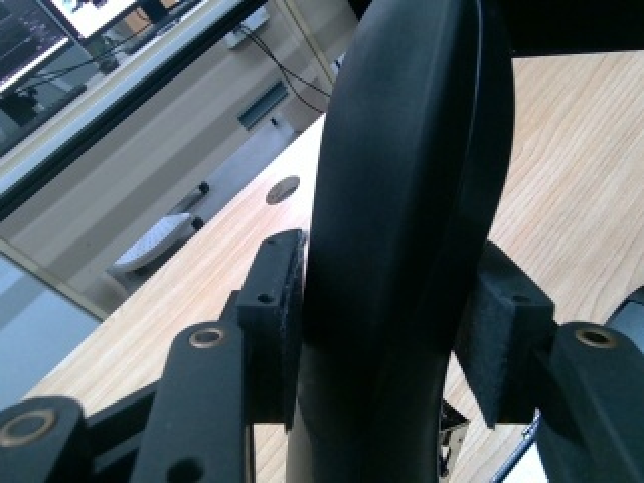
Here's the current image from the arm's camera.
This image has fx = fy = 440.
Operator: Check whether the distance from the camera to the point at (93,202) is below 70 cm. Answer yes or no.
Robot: no
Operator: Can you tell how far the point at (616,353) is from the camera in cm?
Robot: Maybe 6.4 cm.
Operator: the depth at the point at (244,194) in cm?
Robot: About 57.4 cm.
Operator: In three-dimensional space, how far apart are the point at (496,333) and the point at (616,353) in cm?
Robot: 1.8 cm or so.
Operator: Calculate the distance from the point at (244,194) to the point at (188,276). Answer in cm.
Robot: roughly 13.6 cm
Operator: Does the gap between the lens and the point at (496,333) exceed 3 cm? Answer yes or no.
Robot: yes
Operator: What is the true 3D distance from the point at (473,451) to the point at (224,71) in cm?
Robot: Roughly 144.6 cm.
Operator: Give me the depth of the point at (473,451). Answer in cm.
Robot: About 22.1 cm.
